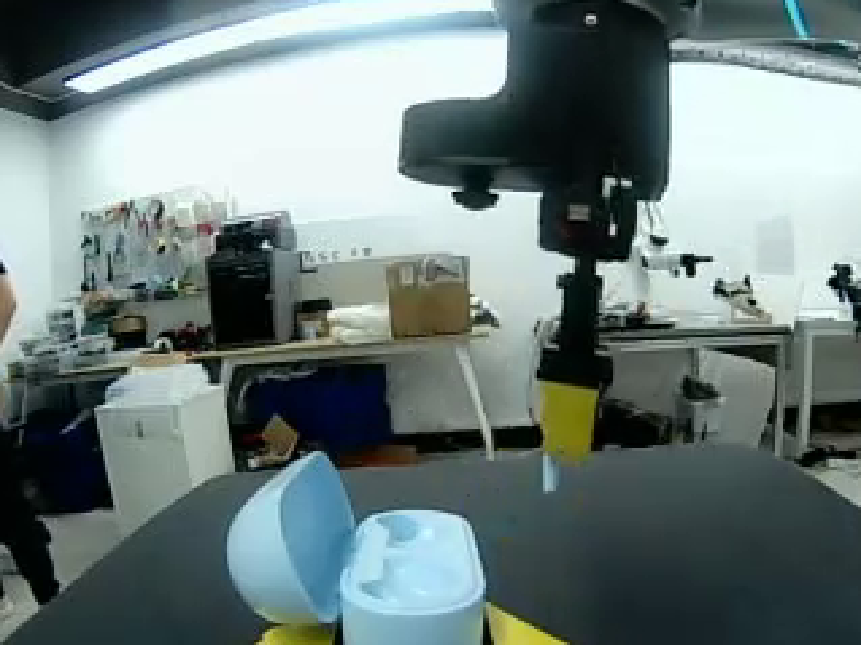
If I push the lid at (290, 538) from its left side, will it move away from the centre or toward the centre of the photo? Toward the centre
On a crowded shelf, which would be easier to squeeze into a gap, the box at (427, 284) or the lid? The lid
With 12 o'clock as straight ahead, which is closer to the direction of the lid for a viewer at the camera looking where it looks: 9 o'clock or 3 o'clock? 9 o'clock
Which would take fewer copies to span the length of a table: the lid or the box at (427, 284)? The box
